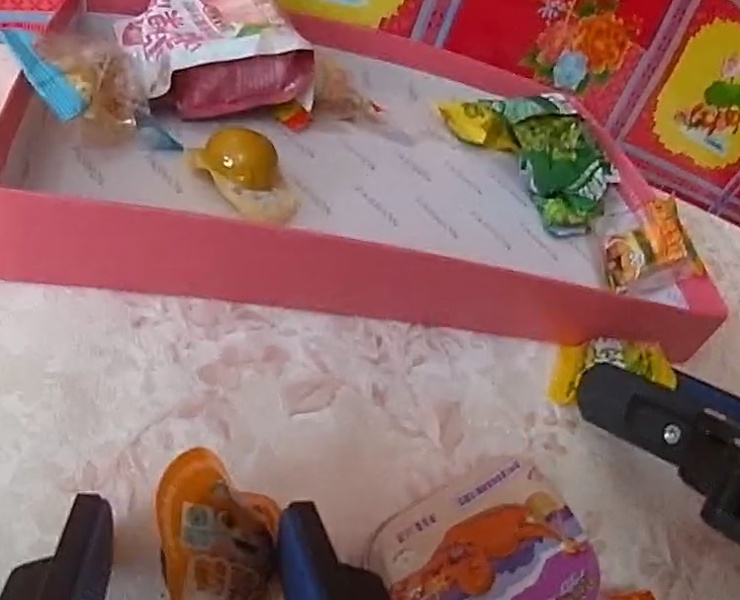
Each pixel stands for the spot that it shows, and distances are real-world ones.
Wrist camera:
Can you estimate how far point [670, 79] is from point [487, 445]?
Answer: Roughly 300 mm in a straight line.
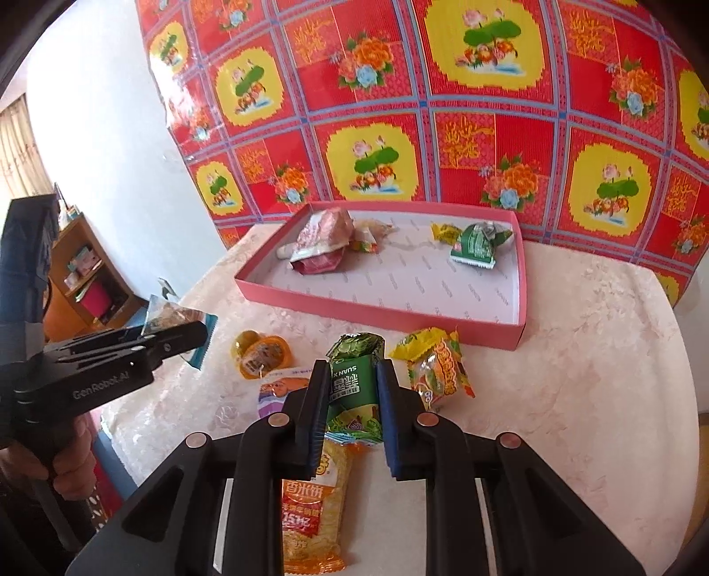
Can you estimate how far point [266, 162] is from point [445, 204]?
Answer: Roughly 255 mm in a straight line.
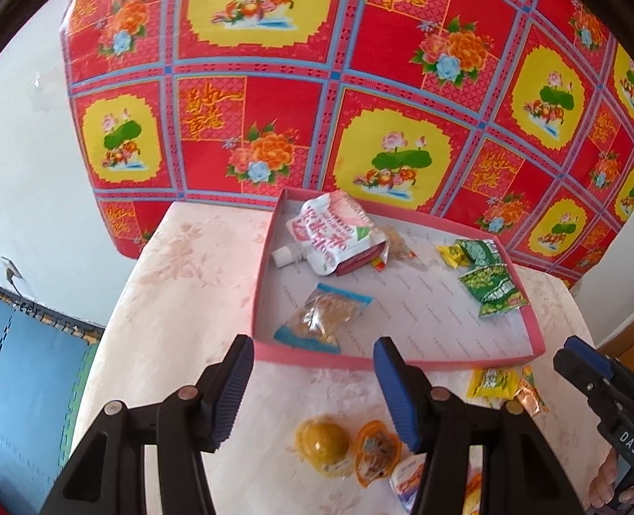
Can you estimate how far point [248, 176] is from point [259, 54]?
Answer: Roughly 125 mm in a straight line.
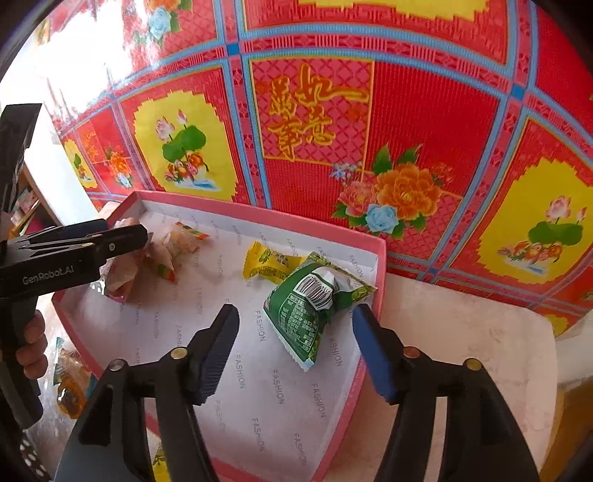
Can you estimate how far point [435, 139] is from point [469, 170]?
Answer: Roughly 27 mm in a straight line.
